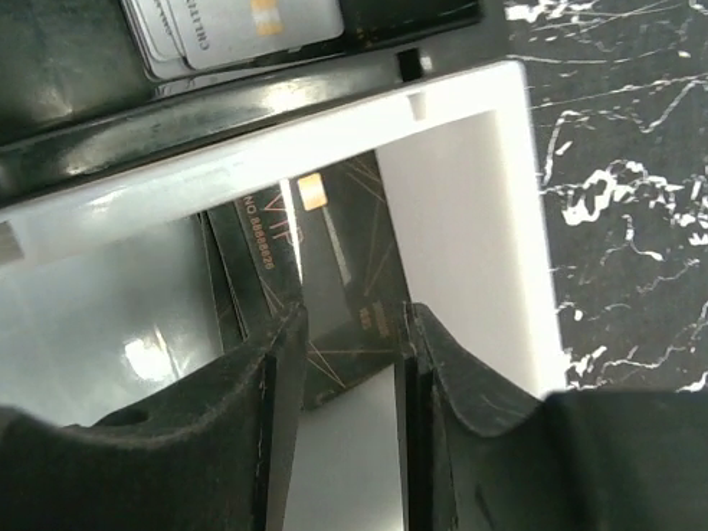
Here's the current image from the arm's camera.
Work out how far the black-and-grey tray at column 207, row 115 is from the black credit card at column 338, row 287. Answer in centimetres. 11.4
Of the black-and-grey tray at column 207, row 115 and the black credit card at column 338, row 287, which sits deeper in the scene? black credit card
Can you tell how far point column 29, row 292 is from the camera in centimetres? 16.6
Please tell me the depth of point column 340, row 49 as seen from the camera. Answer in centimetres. 18.6
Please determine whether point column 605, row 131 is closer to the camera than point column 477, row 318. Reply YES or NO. NO
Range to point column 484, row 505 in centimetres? 5.4
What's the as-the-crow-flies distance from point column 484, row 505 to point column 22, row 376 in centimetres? 15.8
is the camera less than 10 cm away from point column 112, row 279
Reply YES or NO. NO
